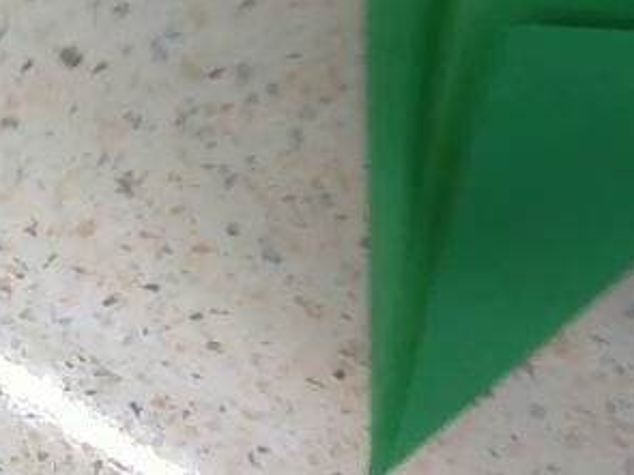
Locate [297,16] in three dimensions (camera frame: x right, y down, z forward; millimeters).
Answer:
(-3, -40, 155)

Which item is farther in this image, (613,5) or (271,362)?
(271,362)

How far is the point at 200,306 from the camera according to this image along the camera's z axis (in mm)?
165

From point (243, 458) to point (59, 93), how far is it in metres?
0.078

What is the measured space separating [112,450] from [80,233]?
0.144 ft

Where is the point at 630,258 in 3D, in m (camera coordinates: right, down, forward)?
(0.061, 0.004, 0.157)

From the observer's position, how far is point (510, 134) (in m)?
0.132

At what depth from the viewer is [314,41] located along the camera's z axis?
6.15 inches

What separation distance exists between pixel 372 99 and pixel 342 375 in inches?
2.14

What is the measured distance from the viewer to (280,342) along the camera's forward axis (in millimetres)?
167

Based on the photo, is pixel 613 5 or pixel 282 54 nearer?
pixel 613 5

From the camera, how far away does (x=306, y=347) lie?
0.167 m

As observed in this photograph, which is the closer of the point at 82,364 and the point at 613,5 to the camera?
the point at 613,5

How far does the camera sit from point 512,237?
0.144m

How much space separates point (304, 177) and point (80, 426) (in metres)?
0.066

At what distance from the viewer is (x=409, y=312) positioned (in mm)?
152

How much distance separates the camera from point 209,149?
0.524ft

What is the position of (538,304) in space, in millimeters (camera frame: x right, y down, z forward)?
(42, 13, 155)

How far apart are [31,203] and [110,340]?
0.030 m

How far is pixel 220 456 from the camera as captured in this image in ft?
0.561
